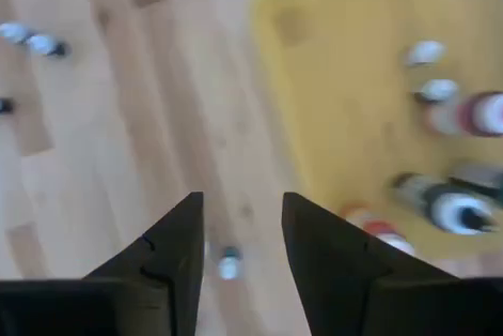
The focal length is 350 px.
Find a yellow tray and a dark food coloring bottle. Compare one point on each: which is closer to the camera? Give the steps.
Yellow tray: pixel (341, 18), depth ≈ 33.4 cm
Dark food coloring bottle: pixel (459, 213), depth ≈ 24.1 cm
Depths: 24.1 < 33.4
Answer: dark food coloring bottle
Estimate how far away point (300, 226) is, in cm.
8.8
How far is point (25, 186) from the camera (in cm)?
39.3
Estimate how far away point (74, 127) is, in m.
0.380
